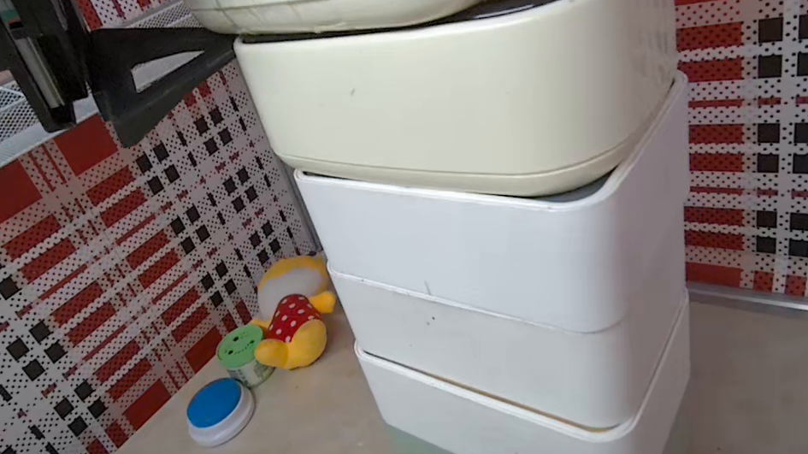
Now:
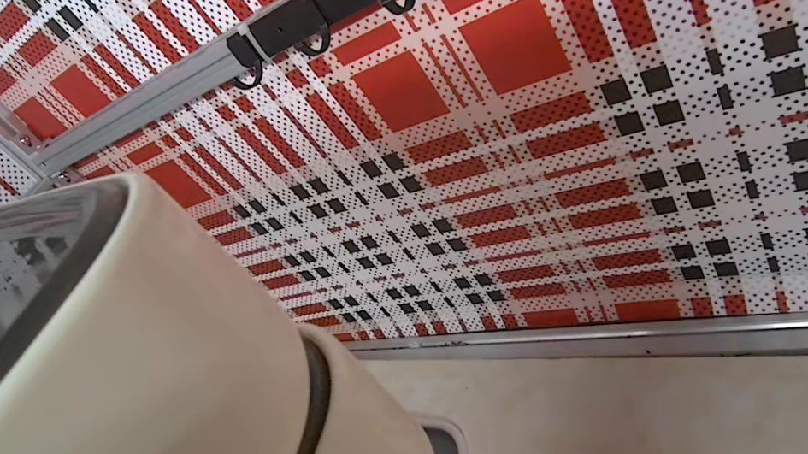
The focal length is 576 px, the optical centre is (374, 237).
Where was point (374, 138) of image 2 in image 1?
hidden
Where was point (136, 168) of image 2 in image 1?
hidden
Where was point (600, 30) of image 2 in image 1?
out of view
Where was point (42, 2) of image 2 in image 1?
out of view
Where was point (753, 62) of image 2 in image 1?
out of view
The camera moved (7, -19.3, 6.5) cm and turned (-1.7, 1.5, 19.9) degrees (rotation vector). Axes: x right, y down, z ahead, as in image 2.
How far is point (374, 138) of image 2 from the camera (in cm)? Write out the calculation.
Match in image 1: hidden, so can't triangulate
Estimated depth ≈ 58.3 cm
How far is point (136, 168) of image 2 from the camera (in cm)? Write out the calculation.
Match in image 1: hidden, so can't triangulate
Estimated depth ≈ 74.0 cm
